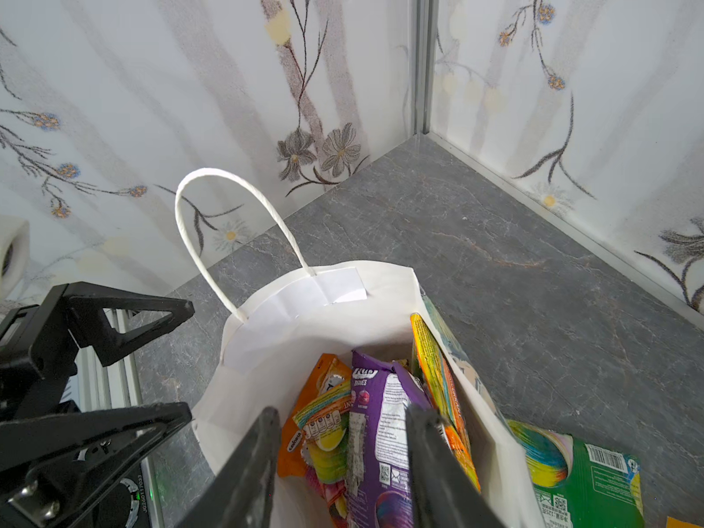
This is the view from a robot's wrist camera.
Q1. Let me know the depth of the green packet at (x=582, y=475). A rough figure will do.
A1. The green packet at (x=582, y=475) sits about 13 in away.

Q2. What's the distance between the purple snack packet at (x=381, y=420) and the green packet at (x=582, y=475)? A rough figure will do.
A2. They're about 9 in apart.

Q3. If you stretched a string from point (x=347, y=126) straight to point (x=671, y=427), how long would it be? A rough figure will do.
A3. Roughly 25 in.

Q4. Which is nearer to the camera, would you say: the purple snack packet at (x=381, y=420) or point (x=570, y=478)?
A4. The purple snack packet at (x=381, y=420), by the look of it.

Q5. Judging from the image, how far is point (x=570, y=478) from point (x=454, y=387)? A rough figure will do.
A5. Roughly 8 in.

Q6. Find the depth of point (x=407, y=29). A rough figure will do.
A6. The depth is 21 in.

